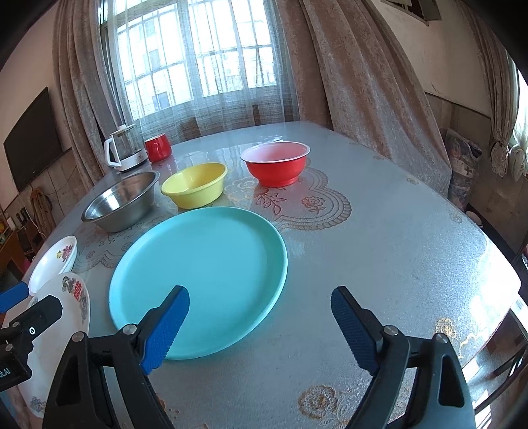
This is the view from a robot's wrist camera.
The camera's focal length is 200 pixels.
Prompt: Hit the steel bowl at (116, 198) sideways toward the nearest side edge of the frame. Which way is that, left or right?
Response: Left

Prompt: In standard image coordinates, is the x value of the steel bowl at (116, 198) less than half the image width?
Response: Yes

